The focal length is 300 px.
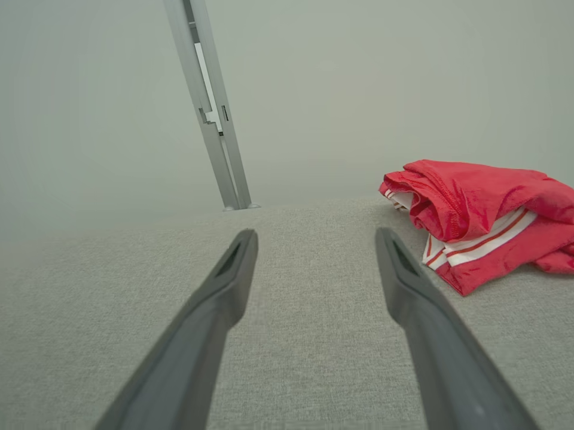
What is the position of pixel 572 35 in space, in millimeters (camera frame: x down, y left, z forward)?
(-400, -633, 587)

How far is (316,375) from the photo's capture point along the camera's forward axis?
0.708 ft

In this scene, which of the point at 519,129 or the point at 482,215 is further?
the point at 519,129

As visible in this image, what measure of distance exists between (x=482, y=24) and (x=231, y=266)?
78.9 cm

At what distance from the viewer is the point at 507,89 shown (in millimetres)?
650

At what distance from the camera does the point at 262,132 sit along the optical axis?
2.402 feet

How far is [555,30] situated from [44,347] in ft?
3.351

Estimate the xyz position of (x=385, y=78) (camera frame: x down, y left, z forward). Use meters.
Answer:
(-0.312, -0.225, 0.656)

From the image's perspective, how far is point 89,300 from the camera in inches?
13.05

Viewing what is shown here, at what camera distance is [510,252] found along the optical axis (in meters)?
0.262

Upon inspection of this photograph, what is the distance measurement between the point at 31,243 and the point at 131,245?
221 mm

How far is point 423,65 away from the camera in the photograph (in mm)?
640

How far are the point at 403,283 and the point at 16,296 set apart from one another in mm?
467

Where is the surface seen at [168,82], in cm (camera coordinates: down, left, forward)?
(-30.7, 27.3, 68.9)

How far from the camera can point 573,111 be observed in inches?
26.05

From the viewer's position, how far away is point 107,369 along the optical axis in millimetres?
249

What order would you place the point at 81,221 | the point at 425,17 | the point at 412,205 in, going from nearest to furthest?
the point at 412,205, the point at 425,17, the point at 81,221

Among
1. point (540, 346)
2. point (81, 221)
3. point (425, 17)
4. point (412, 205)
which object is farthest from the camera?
point (81, 221)

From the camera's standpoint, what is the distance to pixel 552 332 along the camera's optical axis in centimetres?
21.2

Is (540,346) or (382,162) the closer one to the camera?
(540,346)

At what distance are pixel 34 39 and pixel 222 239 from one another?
2.260ft

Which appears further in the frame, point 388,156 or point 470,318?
point 388,156

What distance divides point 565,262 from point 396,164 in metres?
0.525
